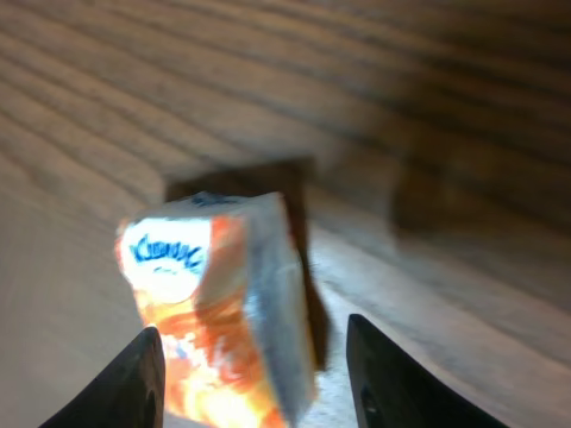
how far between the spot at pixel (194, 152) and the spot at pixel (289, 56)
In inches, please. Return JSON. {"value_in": 1.8}
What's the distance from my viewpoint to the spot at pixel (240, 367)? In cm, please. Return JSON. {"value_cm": 11.1}
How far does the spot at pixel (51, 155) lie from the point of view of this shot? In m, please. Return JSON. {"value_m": 0.154}
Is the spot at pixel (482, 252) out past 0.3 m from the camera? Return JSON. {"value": false}
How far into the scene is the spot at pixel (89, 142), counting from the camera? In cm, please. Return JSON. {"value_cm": 14.6}
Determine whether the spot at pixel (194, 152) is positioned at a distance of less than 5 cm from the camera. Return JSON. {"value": false}
